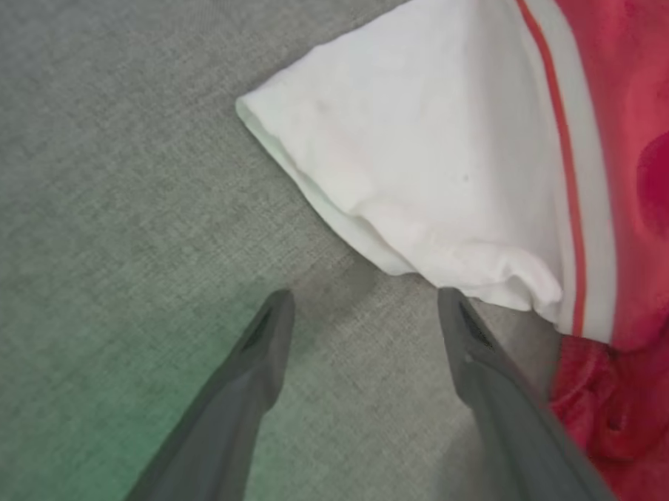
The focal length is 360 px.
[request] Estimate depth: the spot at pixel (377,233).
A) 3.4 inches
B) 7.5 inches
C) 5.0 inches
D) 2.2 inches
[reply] C
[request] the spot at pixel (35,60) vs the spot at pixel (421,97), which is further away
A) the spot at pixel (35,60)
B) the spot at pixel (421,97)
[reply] B
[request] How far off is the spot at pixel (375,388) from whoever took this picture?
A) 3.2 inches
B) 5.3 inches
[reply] B
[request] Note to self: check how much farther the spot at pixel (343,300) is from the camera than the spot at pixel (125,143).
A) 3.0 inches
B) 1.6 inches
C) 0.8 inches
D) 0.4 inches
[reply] C
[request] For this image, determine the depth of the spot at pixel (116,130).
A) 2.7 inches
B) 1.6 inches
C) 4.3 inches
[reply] C
